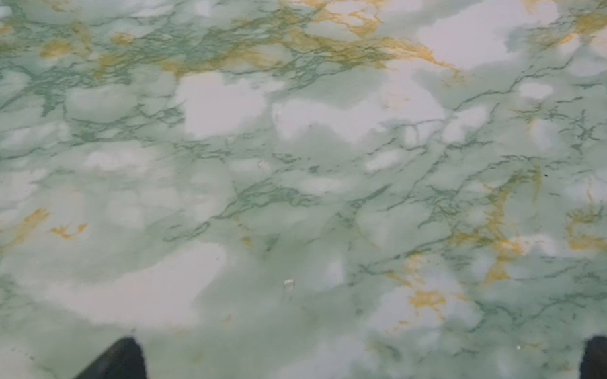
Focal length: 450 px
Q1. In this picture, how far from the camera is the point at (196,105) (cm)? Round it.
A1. Close to 23 centimetres.

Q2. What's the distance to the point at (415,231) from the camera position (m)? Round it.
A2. Roughly 0.19 metres from the viewpoint.

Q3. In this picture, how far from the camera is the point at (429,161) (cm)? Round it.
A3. Maybe 20 centimetres.

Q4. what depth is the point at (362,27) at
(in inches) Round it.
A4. About 10 inches from the camera.

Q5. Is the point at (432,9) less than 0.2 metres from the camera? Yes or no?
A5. no

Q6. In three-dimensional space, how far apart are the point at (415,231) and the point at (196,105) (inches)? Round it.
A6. Straight line: 5 inches.

